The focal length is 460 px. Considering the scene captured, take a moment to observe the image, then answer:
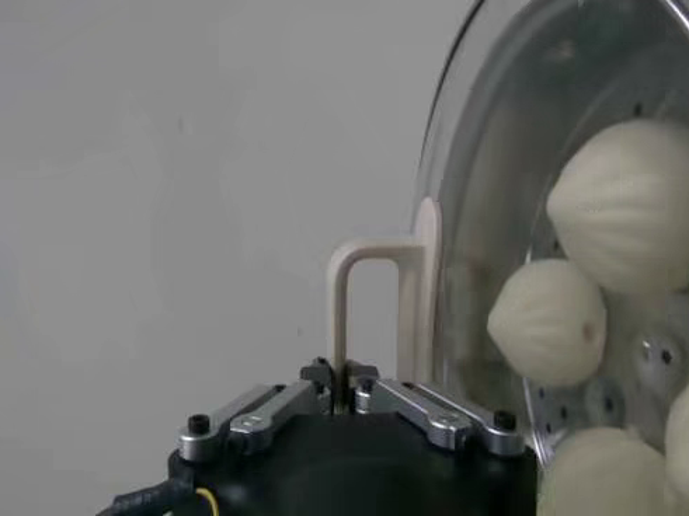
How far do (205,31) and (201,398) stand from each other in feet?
1.353

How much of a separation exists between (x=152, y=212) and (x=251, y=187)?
117mm

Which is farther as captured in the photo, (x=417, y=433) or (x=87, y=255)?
(x=87, y=255)

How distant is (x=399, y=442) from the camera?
15.8 cm

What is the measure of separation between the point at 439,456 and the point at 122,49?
53.1 centimetres

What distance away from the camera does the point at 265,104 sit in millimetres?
504

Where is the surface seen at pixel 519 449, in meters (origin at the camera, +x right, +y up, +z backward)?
(0.059, -0.065, -0.160)

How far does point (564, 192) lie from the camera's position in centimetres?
22.0

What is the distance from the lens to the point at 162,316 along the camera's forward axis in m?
0.515

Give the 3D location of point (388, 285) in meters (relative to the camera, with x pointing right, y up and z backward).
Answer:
(0.048, -0.031, -0.529)

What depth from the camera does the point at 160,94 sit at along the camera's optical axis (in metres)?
0.499

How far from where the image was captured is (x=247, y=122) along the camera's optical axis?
1.655 feet

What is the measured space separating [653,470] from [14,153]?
628 millimetres

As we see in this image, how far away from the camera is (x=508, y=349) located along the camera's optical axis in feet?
0.940

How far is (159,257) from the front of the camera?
510 mm

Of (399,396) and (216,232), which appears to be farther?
(216,232)

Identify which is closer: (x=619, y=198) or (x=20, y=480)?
(x=619, y=198)
